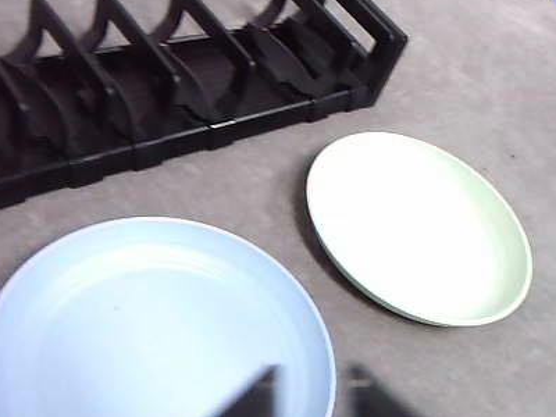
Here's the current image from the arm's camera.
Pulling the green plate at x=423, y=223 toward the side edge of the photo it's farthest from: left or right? left
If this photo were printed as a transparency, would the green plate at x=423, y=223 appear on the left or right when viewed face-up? right
